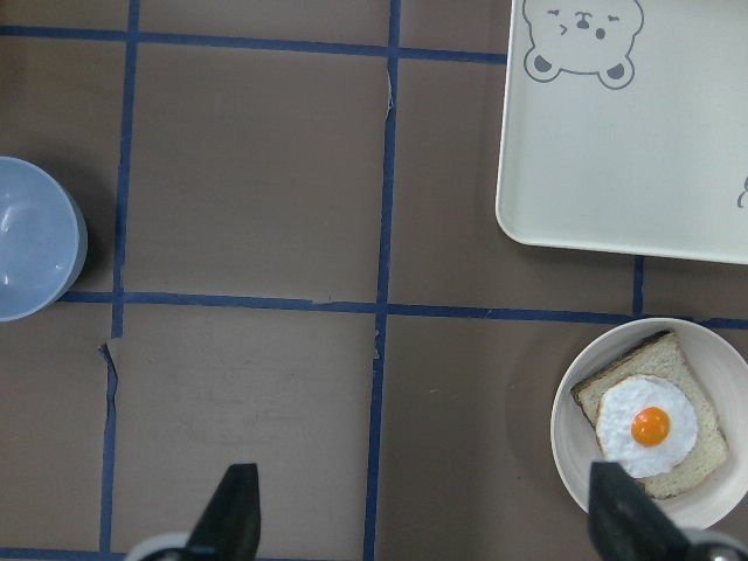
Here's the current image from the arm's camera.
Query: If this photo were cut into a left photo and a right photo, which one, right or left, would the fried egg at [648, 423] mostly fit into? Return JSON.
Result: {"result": "right"}
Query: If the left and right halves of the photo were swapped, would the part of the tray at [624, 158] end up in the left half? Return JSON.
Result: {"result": "yes"}
